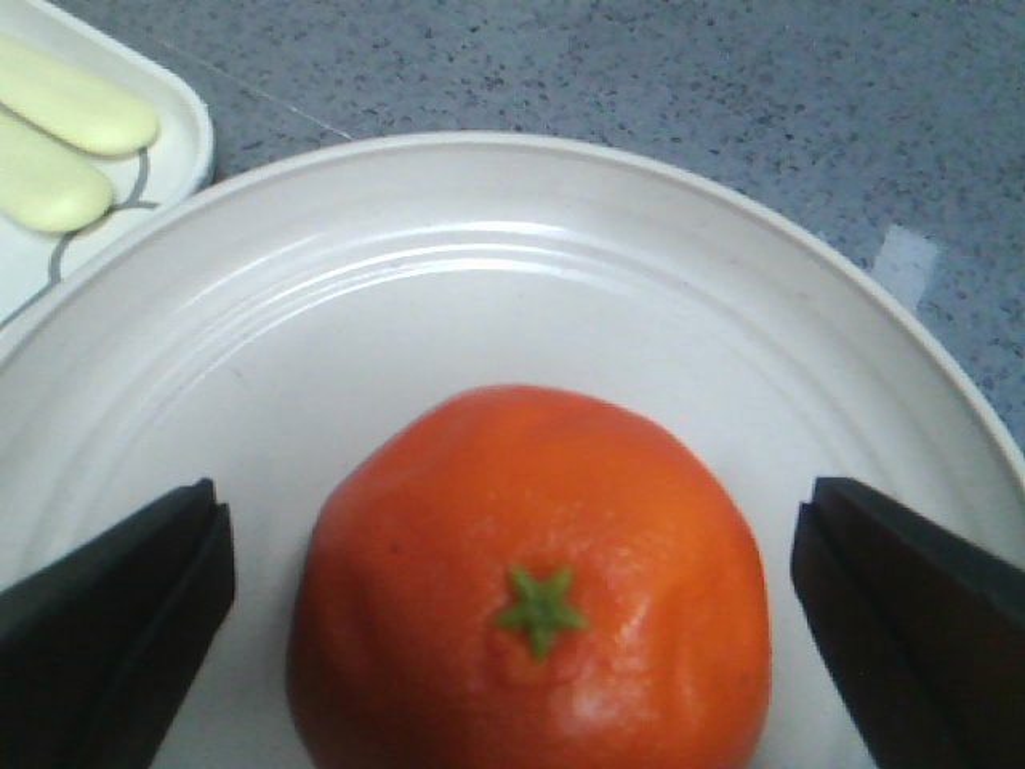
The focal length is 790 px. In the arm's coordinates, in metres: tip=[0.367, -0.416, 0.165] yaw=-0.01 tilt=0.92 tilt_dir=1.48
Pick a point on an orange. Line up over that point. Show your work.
Orange: pixel (532, 593)
Where the gripper would land: (510, 576)
Offset right in the picture ~ 0.000 m
Offset up in the picture ~ -0.007 m
Picture right, in the arm's axes = (cos(yaw), sin(yaw)) = (cos(-0.01), sin(-0.01)) = (1.000, -0.010)
Picture up, in the arm's axes = (-sin(yaw), cos(yaw)) = (0.010, 1.000)
Move = offset right * picture right + offset up * picture up = 0.000 * (1.000, -0.010) + (-0.007) * (0.010, 1.000) = (0.000, -0.007) m
Target = tip + move = (0.367, -0.416) + (0.000, -0.007) = (0.367, -0.423) m
Length of the move = sqrt(0.000**2 + (-0.007)**2) = 0.007 m
Lined up before moving (within 0.02 m)? 0.007 < 0.02, so yes
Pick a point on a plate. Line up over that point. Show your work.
Plate: pixel (258, 335)
Where the gripper would land: (510, 576)
Offset right in the picture ~ -0.050 m
Offset up in the picture ~ 0.057 m
Picture right, in the arm's axes = (cos(yaw), sin(yaw)) = (cos(-0.01), sin(-0.01)) = (1.000, -0.010)
Picture up, in the arm's axes = (-sin(yaw), cos(yaw)) = (0.010, 1.000)
Move = offset right * picture right + offset up * picture up = -0.050 * (1.000, -0.010) + 0.057 * (0.010, 1.000) = (-0.049, 0.058) m
Target = tip + move = (0.367, -0.416) + (-0.049, 0.058) = (0.318, -0.358) m
Length of the move = sqrt((-0.049)**2 + 0.058**2) = 0.076 m
Lined up before moving (within 0.02 m)? 0.076 >= 0.02, so no
